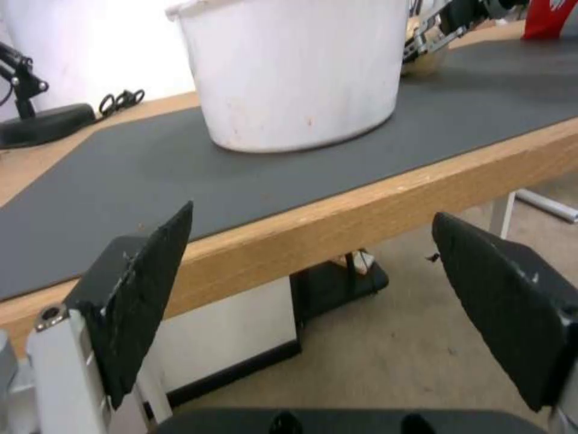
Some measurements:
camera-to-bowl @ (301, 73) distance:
219 millimeters
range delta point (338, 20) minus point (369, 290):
-1042 millimeters
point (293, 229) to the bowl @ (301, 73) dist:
95 millimeters
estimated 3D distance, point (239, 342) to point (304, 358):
248 millimeters
